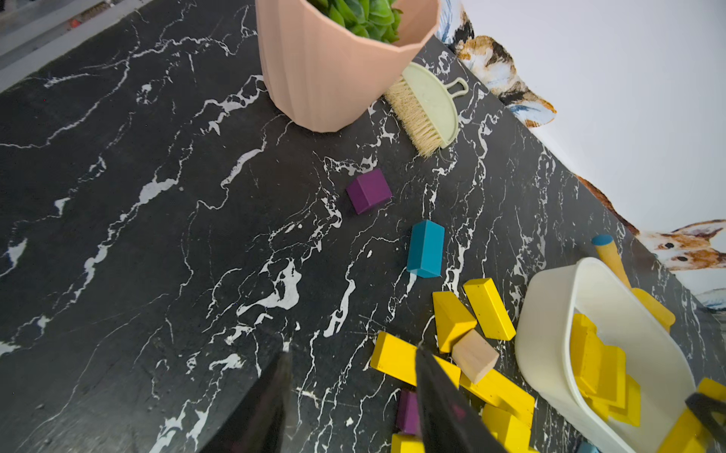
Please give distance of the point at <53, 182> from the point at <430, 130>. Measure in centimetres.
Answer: About 34.8 centimetres.
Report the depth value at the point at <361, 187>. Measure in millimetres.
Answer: It's 237 millimetres away.
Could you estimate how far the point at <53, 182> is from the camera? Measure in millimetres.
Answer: 174 millimetres, roughly.
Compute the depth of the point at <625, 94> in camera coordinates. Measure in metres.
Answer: About 0.374 metres from the camera.
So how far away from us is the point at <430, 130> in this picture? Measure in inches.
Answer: Its depth is about 12.7 inches.
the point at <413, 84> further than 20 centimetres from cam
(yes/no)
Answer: yes
